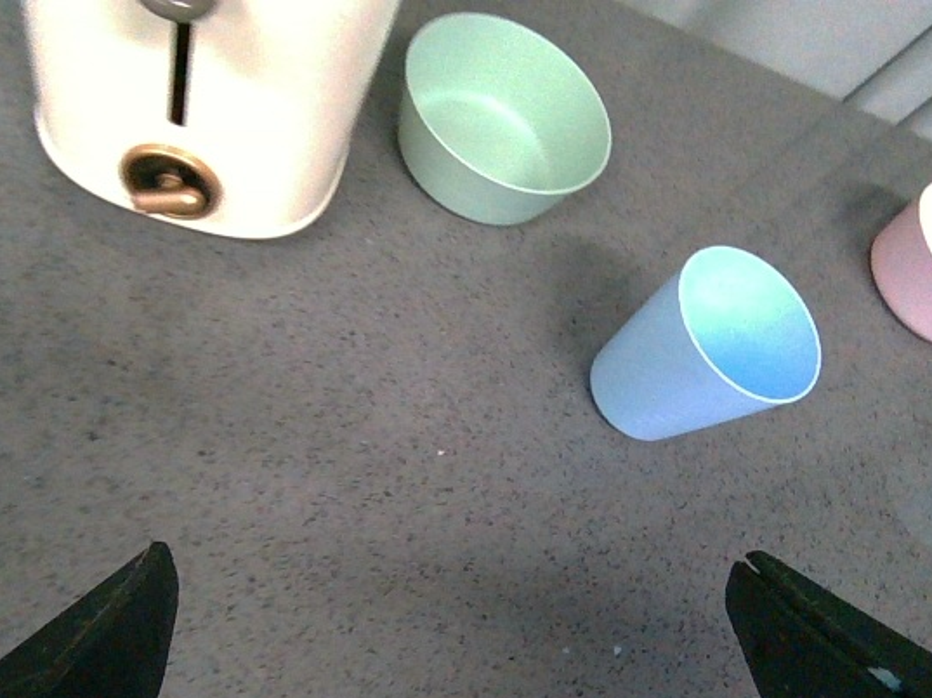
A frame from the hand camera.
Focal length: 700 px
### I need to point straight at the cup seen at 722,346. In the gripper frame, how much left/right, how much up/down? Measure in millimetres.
162 mm right and 69 mm down

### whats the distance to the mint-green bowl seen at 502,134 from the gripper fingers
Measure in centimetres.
37.7 cm

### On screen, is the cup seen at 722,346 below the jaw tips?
no

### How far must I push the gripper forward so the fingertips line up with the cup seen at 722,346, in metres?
0.242 m

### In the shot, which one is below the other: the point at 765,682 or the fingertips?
the point at 765,682

